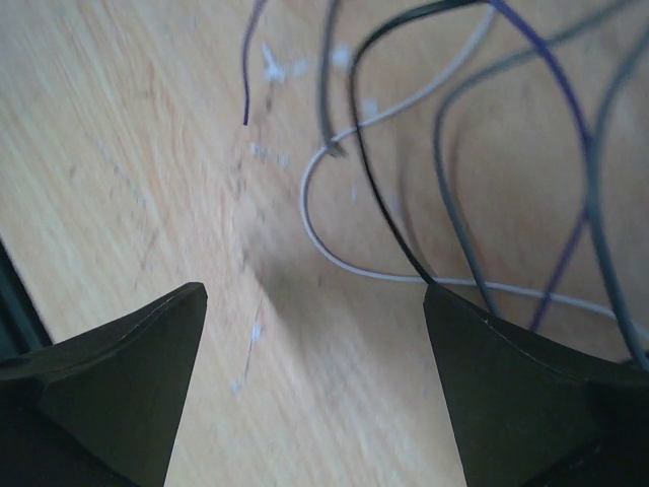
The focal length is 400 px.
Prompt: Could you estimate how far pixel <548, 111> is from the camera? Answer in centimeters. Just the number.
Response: 13.9

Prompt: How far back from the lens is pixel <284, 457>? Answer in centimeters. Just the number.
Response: 18.0

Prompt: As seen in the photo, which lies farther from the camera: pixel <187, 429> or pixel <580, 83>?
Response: pixel <187, 429>

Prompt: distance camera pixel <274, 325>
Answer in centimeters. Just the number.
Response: 17.6

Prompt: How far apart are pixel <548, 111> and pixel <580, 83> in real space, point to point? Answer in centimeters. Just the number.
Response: 1.3

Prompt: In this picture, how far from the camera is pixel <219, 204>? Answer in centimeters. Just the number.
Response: 17.9

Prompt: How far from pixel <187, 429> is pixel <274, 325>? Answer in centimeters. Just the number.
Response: 7.4

